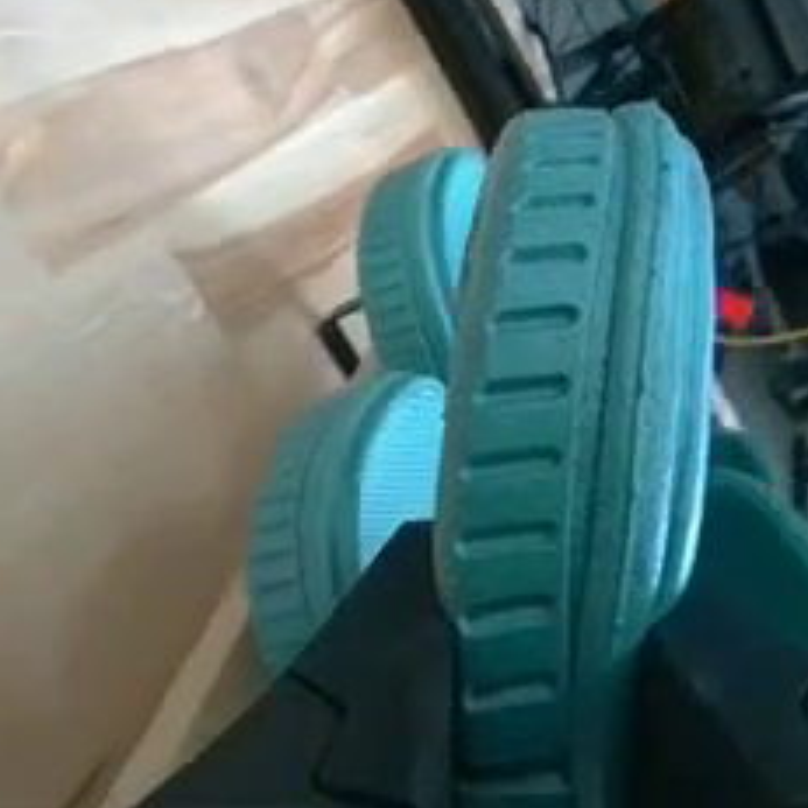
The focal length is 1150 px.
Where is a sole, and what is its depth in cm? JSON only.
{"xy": [557, 404], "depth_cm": 8.8}
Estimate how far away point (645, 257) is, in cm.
9.4
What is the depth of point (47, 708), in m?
0.229
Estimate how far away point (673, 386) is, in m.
0.089
